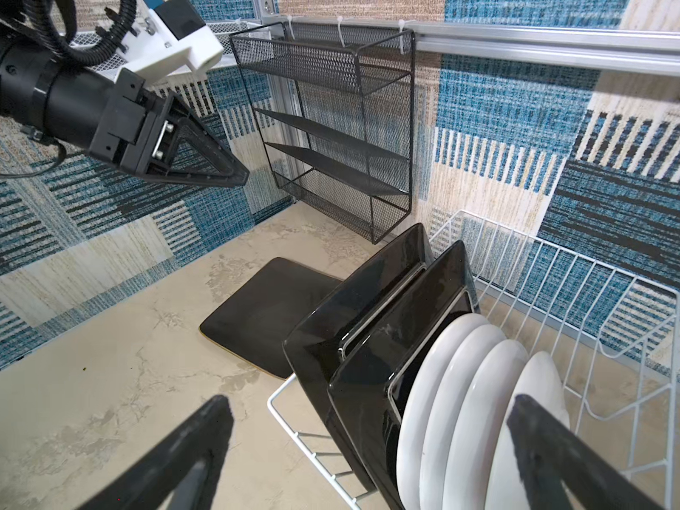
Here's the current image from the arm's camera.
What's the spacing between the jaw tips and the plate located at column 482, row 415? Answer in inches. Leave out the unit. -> 7.0
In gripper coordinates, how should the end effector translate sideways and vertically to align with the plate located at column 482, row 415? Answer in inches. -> right by 3.5; down by 5.0
